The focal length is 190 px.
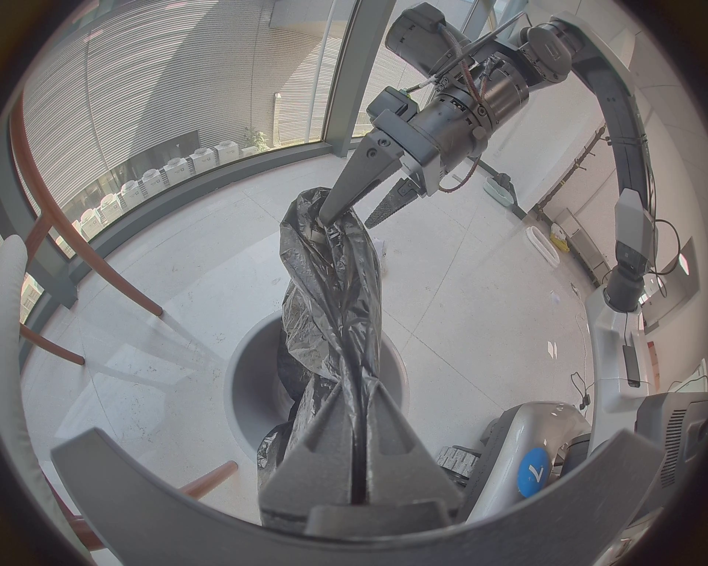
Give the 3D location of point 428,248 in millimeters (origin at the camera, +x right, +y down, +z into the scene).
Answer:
(327, -152, 791)

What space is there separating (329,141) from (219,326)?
1.13 meters

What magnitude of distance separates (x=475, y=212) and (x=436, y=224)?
53.9 centimetres

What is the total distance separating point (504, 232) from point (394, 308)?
123.5 cm

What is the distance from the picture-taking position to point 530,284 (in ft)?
2.98

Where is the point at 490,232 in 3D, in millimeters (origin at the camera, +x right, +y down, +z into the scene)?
(911, -336, 1076)

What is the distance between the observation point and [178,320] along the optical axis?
1.266 feet

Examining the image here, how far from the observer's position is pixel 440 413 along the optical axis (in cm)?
43.3

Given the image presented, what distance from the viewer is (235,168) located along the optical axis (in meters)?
0.68

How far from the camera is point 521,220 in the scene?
1.54 metres

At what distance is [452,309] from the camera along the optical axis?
2.100 feet

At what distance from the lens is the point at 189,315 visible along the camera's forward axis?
1.319 ft

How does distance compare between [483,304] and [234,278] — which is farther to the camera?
[483,304]

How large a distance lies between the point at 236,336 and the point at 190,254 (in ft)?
1.03

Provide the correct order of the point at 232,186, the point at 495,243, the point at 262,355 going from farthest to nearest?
the point at 495,243 > the point at 232,186 > the point at 262,355

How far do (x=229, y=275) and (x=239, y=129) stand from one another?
0.66 m

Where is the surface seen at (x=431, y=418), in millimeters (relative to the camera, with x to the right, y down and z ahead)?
(209, 360, 422)

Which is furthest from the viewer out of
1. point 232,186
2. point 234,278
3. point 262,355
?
point 232,186

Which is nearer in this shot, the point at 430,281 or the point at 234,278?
the point at 234,278

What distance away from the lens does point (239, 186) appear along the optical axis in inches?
27.20

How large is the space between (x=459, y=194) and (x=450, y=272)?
35.99 inches

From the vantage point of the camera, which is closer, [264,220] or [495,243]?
[264,220]

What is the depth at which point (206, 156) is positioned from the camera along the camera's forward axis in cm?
57.2
